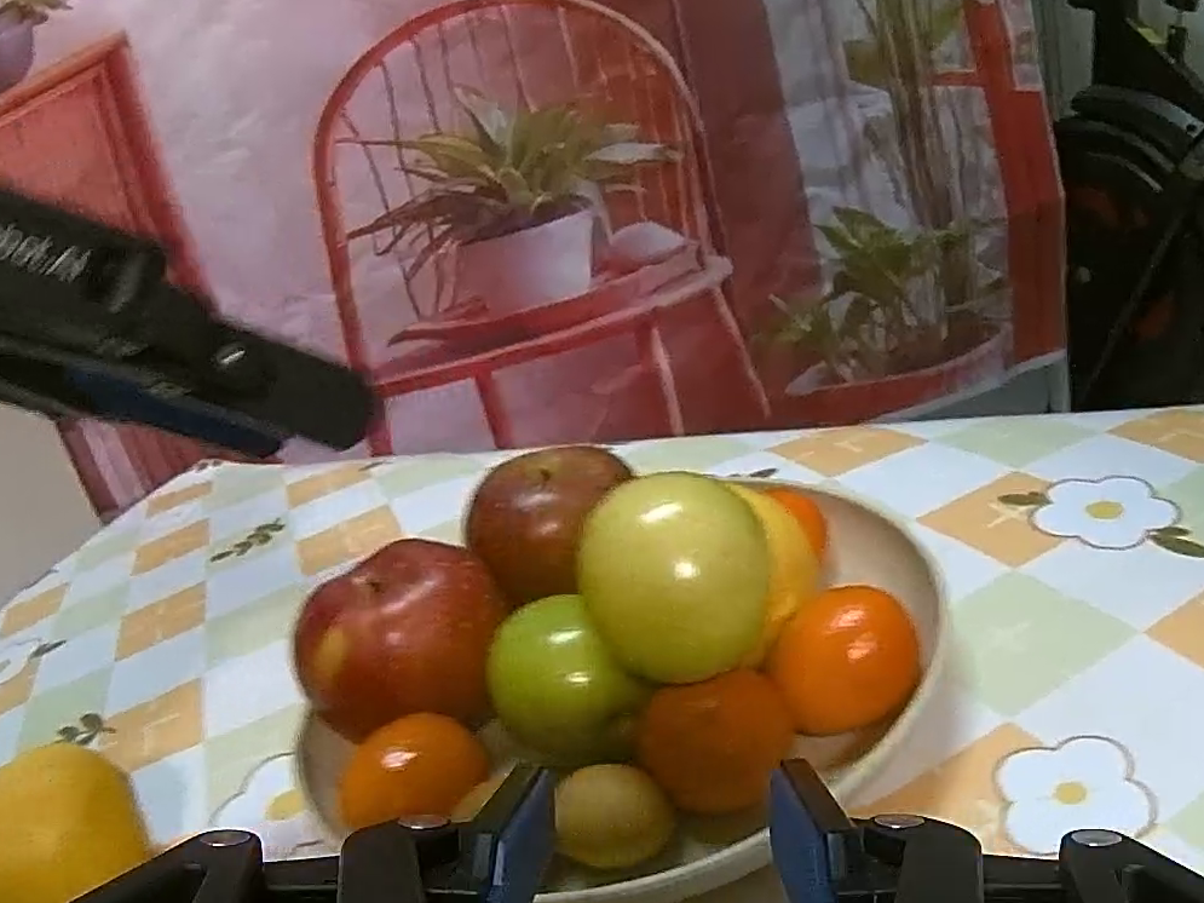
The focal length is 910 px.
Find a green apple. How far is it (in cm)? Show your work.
Pixel: (673, 561)
Opposite edges: (673, 472), (673, 682)
Apparent span = 682 − 472 = 210 px
True span ≈ 4.7 cm
Distance = focal length × true span / apparent span = 910 × 4.7 / 210 = 20.4 cm
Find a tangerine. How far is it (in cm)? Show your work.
Pixel: (847, 665)
Opposite edges: (814, 595), (876, 720)
Apparent span = √((876 − 814)² + (720 − 595)²) = 140 px
True span ≈ 3.5 cm
Distance = focal length × true span / apparent span = 910 × 3.5 / 140 = 22.8 cm
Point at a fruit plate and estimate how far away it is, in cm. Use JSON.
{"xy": [700, 867], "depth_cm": 17.5}
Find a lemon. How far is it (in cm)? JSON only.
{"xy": [53, 829], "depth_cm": 20.8}
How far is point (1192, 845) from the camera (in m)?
0.172
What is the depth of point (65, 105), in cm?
63.1
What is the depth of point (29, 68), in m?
0.600
